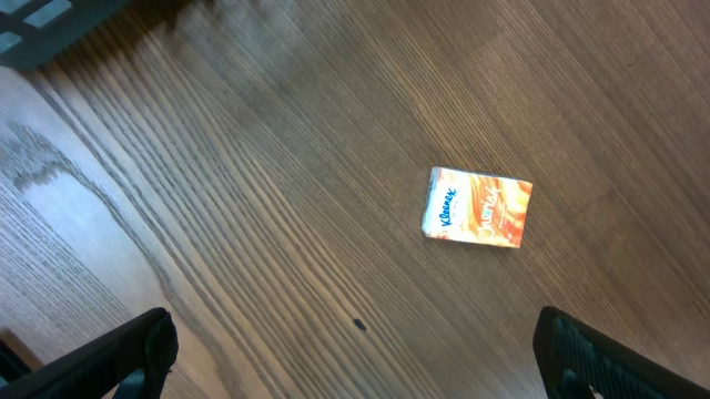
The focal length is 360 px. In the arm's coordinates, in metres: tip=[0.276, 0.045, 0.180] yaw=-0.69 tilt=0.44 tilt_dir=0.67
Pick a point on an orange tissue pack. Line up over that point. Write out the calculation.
Orange tissue pack: pixel (477, 203)
Spot straight below the gripper: (330, 235)
Error right in the image ≈ 0.106 m
Error up in the image ≈ 0.028 m
Image right, in the arm's axes = (cos(yaw), sin(yaw)) = (cos(-0.69), sin(-0.69)) = (0.771, -0.637)
Image up, in the arm's axes = (-sin(yaw), cos(yaw)) = (0.637, 0.771)
Move = error right × image right + error up × image up = 0.106 × (0.771, -0.637) + 0.028 × (0.637, 0.771) = (0.100, -0.046) m
Target = tip + move = (0.276, 0.045) + (0.100, -0.046) = (0.376, -0.001) m
Distance to move = √(0.100² + (-0.046)²) = 0.110 m
Lined up already (within 0.02 m)? 0.110 ≥ 0.02, so no
